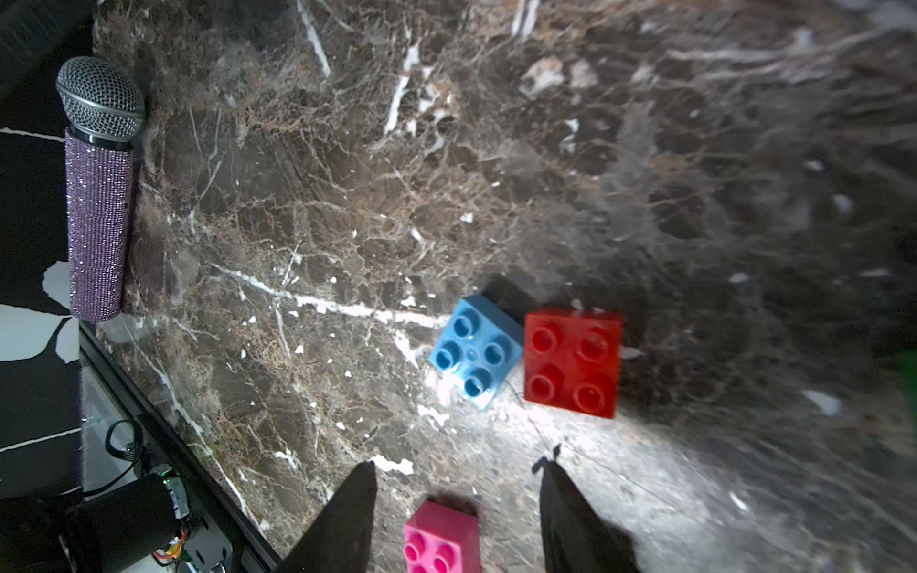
**Quick check: width of the blue brick @ (475,349), in cm? Number only.**
3.1

**Of the two, the microphone and the blue brick @ (475,349), which is closest to the camera?**
blue brick

**Say which is more distant from the camera: the pink brick @ (441,537) or the red-orange brick @ (573,365).**
pink brick

